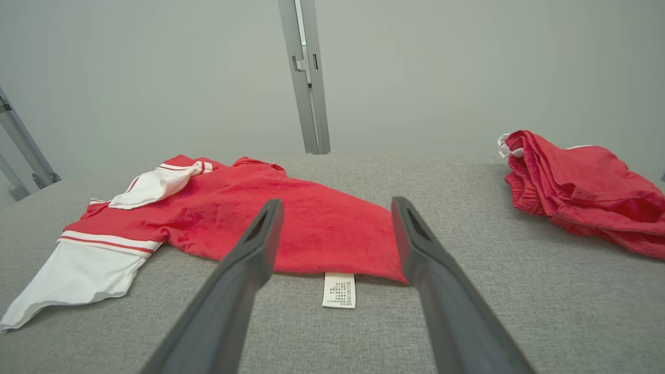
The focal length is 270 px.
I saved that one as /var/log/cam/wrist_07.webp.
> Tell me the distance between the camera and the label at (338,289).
About 8.7 inches.
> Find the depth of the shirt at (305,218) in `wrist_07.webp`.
It's about 10.3 inches away.
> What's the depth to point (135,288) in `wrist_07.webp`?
That's 9.6 inches.
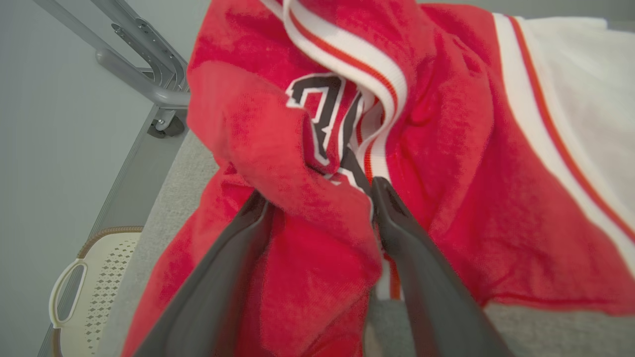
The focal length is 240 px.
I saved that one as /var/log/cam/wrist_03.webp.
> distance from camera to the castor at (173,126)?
Close to 26.1 inches.
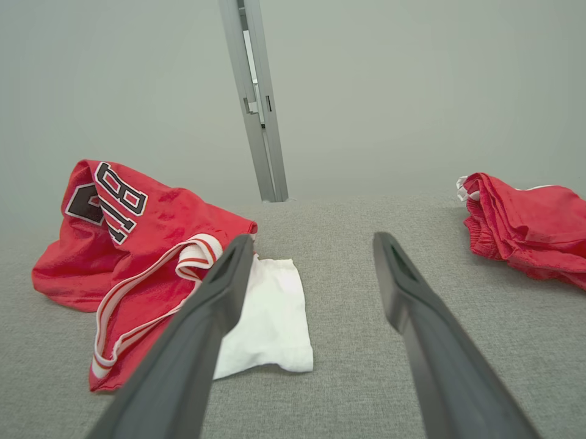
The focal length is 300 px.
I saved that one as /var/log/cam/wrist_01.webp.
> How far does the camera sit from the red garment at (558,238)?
9.6 inches.
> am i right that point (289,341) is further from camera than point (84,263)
no
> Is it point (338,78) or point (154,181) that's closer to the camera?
The nearer one is point (154,181).
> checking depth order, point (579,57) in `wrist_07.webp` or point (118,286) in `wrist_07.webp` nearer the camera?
It looks like point (118,286) in `wrist_07.webp` is nearer.
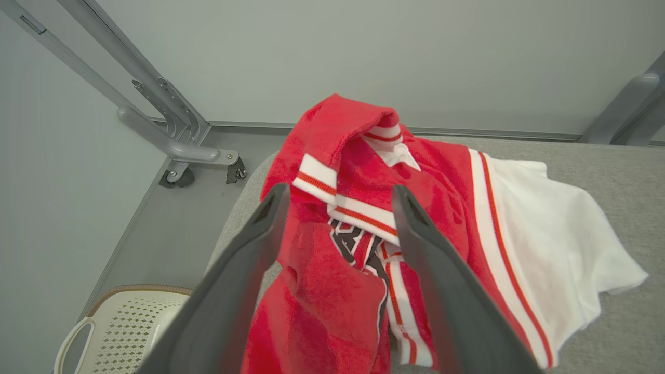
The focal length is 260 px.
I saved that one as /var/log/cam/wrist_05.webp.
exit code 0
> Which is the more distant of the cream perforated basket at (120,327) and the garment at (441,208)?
The cream perforated basket is further.
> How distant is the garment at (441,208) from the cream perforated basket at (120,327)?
roughly 25.7 inches
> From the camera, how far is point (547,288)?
I'd say 5.3 inches.
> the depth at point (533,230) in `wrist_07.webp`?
The camera is 10.2 inches from point (533,230) in `wrist_07.webp`.
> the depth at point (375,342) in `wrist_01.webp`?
9.0 inches or so.
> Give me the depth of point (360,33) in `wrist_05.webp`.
Point (360,33) in `wrist_05.webp` sits about 16.3 inches away.
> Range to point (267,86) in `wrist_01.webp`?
About 26.9 inches from the camera.
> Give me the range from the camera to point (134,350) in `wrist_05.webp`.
Roughly 19.7 inches.
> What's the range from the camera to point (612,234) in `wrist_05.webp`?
Roughly 5.7 inches.
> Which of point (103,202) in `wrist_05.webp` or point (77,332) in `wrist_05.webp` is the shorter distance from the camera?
It's point (77,332) in `wrist_05.webp`.
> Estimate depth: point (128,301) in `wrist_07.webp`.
It's roughly 9.2 inches from the lens.
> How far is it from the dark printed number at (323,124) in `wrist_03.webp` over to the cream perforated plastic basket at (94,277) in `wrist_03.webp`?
That's roughly 23.6 inches.
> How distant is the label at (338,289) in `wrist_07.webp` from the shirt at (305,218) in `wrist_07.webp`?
Roughly 2.9 inches.
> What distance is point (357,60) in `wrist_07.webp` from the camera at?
It's roughly 25.8 inches from the lens.
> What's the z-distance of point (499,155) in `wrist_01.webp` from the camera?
I'd say 27.4 inches.
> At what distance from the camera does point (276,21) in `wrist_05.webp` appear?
I'd say 17.0 inches.
